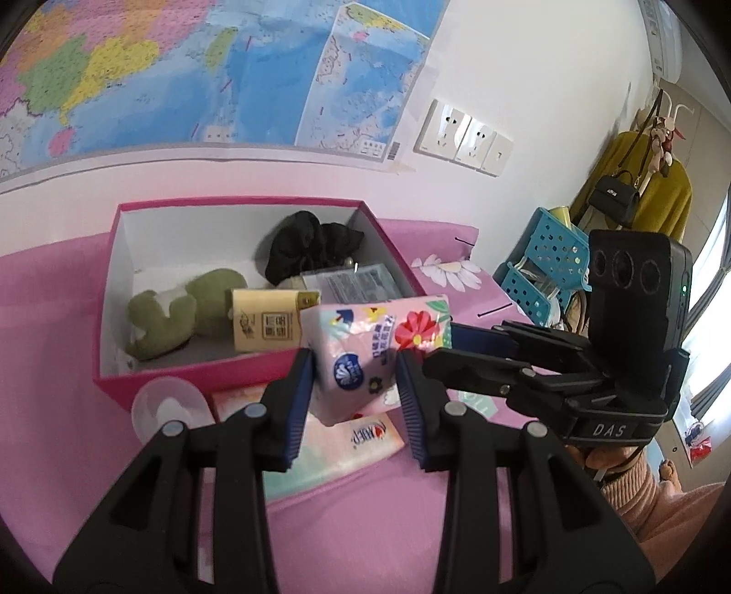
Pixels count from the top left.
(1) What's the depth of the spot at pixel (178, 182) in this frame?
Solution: 25.0 centimeters.
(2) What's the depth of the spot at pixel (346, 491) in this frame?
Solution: 19.3 centimeters.
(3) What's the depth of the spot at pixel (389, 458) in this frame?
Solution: 22.6 centimeters.
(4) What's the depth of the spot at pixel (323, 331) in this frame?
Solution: 10.8 centimeters.
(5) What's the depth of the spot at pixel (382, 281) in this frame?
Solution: 29.3 centimeters.
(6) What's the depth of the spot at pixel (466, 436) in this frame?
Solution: 6.4 centimeters.
